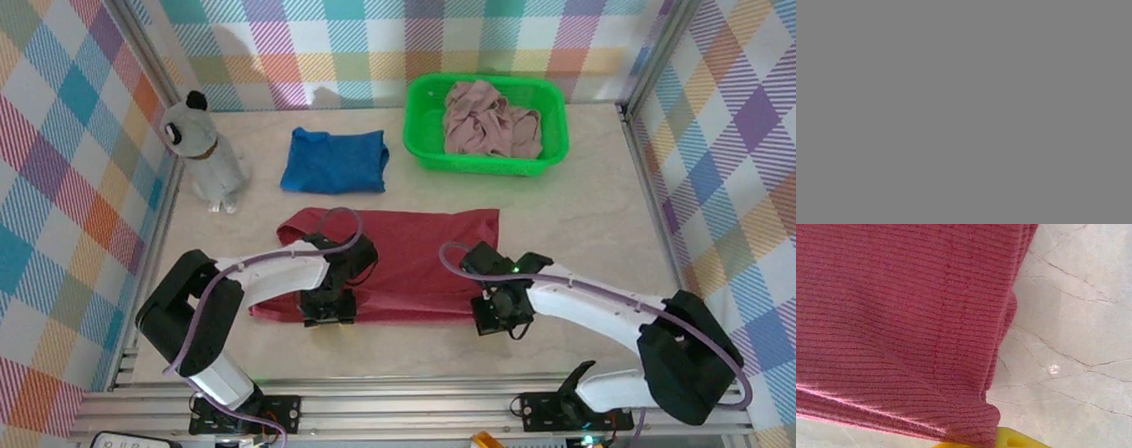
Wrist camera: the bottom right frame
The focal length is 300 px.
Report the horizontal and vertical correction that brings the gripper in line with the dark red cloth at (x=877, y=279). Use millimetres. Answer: left: 30, then up: 51
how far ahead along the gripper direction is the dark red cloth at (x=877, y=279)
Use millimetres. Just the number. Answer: 8
